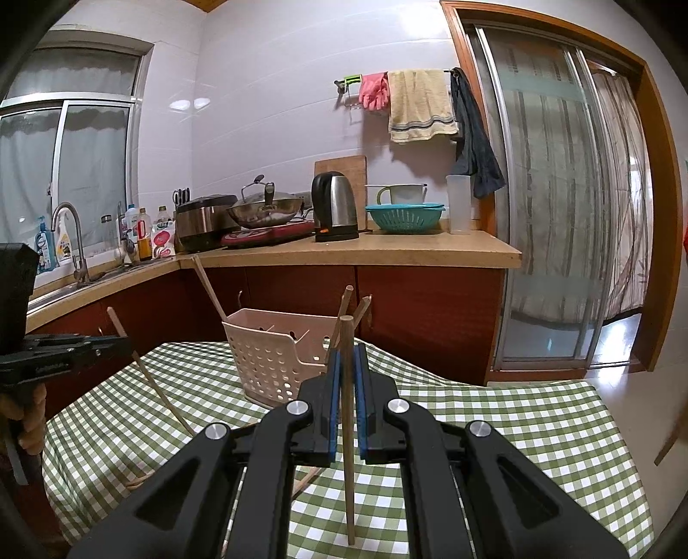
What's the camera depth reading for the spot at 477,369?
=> 63.8 cm.
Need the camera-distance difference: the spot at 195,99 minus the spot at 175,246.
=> 18.7 cm.
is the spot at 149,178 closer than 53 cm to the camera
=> No.
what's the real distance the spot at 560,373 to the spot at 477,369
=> 106.5 cm.
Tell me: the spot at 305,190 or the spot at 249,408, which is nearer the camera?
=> The spot at 249,408.
